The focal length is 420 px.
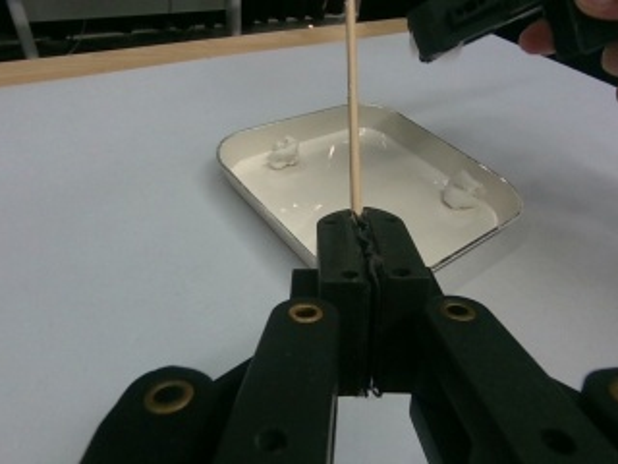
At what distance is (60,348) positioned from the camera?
173 mm

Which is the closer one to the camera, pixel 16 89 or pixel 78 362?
pixel 78 362

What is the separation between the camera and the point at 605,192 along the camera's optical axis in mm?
307

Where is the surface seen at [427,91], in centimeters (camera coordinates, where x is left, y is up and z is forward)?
(-11.5, 13.6, 40.4)

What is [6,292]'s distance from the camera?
19.0 cm

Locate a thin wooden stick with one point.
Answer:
[354,107]

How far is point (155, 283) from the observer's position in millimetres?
203

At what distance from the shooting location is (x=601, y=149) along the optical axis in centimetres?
35.6

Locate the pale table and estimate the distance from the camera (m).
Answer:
(70, 211), 0.233 m

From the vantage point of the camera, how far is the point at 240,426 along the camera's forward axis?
4.9 cm

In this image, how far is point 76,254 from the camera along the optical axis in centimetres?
21.1

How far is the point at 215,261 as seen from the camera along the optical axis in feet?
0.71

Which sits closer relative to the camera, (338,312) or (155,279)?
(338,312)

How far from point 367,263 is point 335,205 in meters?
0.17

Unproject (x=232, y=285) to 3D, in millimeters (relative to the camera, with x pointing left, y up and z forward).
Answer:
(37, -26, 207)

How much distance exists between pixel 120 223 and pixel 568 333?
0.790ft

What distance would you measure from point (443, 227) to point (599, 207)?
130 millimetres

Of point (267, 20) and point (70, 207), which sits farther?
point (267, 20)

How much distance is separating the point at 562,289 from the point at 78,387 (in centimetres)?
24.1

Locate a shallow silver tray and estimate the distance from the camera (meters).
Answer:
(483,176), 0.276 meters
